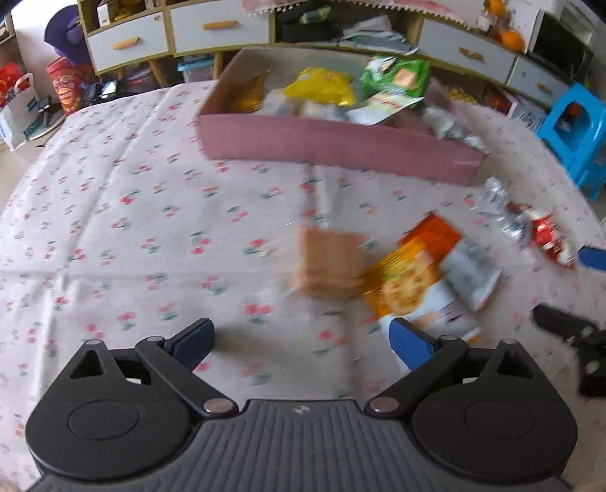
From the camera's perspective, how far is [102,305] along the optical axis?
0.154 m

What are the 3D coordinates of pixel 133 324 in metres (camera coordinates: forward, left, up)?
(0.149, 0.104, -0.042)

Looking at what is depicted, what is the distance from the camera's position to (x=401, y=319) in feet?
0.434

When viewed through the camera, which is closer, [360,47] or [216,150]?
[216,150]

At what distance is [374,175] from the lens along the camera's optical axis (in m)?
0.229

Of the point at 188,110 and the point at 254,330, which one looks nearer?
the point at 254,330

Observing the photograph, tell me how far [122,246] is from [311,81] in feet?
0.719

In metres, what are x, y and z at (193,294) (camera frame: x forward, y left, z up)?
(0.163, 0.065, -0.022)

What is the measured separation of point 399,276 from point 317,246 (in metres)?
0.055

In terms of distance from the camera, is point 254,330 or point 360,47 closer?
point 254,330

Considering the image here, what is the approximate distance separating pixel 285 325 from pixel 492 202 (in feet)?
0.686

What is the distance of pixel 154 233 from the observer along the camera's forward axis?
0.611ft

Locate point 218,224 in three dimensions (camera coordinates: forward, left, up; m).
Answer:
(0.191, 0.057, 0.023)

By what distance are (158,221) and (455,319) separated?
8.41 inches

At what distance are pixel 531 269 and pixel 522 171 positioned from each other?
6.39 inches

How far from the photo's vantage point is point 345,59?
0.988 feet

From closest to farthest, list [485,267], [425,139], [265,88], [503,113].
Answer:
[485,267] → [425,139] → [265,88] → [503,113]

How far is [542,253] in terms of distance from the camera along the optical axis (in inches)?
7.75

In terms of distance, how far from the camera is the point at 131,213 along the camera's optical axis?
0.196 meters

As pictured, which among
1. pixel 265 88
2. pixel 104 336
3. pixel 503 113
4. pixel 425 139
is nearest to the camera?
pixel 104 336

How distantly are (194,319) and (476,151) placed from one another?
254 millimetres

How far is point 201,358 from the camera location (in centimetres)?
12.0

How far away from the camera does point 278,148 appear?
215 millimetres
